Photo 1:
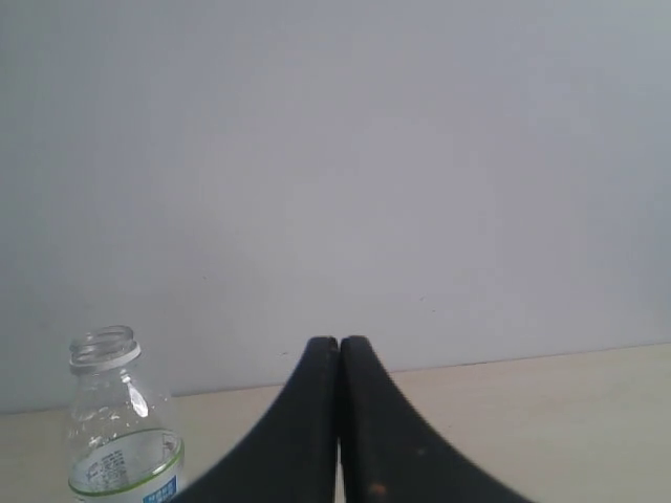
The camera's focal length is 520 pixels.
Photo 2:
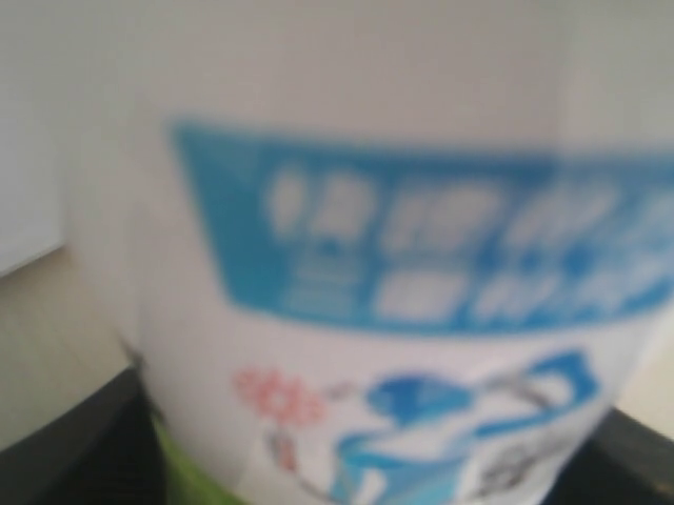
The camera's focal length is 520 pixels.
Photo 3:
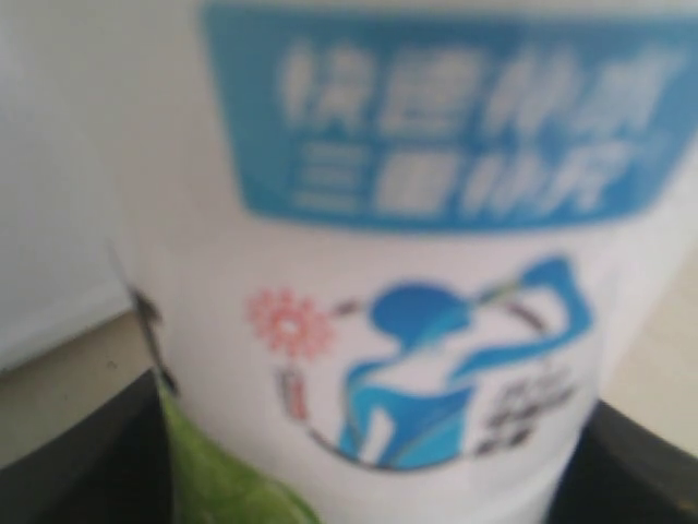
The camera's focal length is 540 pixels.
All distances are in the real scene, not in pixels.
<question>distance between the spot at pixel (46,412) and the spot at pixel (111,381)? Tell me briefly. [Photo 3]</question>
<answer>Roughly 1.8 cm in a straight line.</answer>
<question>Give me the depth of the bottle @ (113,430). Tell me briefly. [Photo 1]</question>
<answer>I'd say 32.3 cm.</answer>
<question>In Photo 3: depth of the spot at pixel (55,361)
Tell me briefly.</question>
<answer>16.0 cm.</answer>
